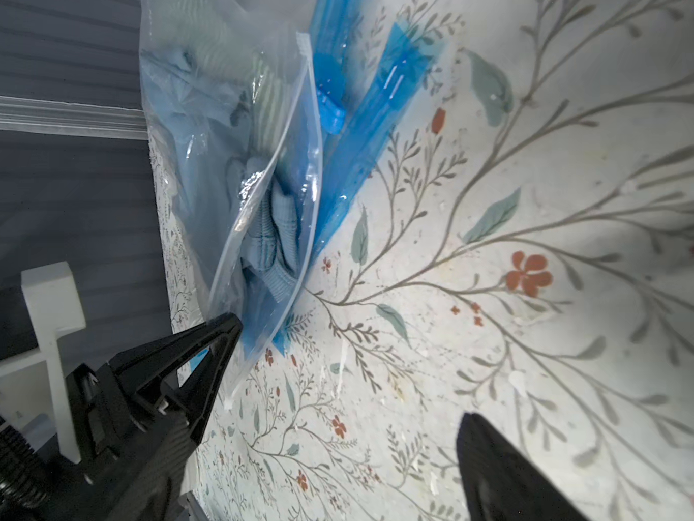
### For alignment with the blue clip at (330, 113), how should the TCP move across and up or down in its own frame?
right 0.1 inches, then up 2.4 inches

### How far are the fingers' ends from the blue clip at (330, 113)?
5.8 inches

